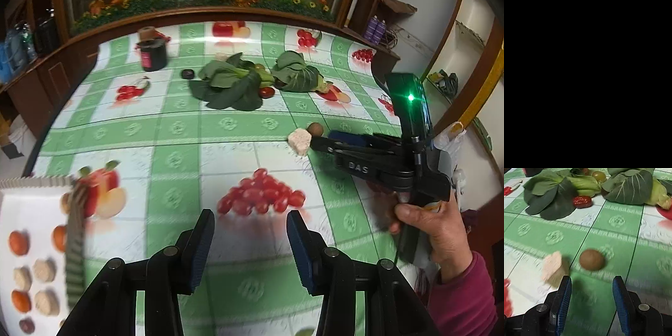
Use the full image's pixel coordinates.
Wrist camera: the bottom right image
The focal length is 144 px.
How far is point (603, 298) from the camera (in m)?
0.12
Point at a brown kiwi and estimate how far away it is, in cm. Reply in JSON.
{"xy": [591, 259], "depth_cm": 13.0}
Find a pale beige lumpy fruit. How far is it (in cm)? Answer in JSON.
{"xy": [552, 266], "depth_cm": 12.8}
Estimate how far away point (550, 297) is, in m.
0.09
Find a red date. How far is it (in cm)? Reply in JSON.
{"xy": [582, 202], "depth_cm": 20.0}
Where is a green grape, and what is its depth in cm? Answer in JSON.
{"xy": [599, 175], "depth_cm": 23.1}
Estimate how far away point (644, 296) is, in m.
0.12
